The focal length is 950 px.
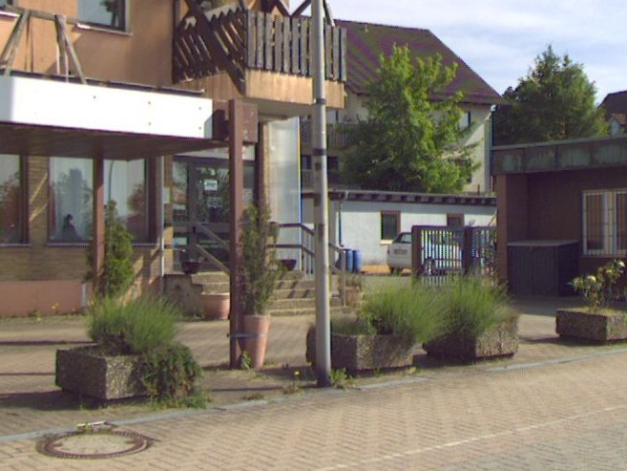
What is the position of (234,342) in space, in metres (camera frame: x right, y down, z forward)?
(-0.82, 1.07, 9.91)

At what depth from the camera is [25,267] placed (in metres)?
15.9

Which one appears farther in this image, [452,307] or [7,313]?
[7,313]

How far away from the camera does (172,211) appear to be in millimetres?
21724

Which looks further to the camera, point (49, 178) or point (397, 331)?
point (49, 178)

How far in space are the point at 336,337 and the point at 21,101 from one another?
3742 mm

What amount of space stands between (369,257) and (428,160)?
11.0 metres

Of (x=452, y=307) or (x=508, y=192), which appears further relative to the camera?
(x=508, y=192)

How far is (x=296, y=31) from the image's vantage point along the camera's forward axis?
54.4ft

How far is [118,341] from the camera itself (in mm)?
8128

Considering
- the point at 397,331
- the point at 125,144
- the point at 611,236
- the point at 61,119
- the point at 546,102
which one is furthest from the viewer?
the point at 546,102

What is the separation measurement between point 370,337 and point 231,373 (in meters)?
1.45

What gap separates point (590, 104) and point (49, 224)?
67.5 meters

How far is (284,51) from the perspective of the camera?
1649 centimetres

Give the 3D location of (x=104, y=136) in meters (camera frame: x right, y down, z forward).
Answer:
(-2.17, -0.99, 9.81)

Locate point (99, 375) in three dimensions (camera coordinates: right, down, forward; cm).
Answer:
(-176, 111, 783)

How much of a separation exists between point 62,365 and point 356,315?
3108 mm

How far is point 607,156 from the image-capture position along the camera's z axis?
67.3ft

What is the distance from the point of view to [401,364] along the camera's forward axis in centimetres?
971

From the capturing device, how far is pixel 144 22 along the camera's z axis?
17.4 meters

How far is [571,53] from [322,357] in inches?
2964

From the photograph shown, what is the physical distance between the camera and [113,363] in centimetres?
776

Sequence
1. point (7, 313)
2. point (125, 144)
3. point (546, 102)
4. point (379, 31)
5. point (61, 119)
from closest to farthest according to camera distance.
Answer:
point (61, 119) → point (125, 144) → point (7, 313) → point (379, 31) → point (546, 102)
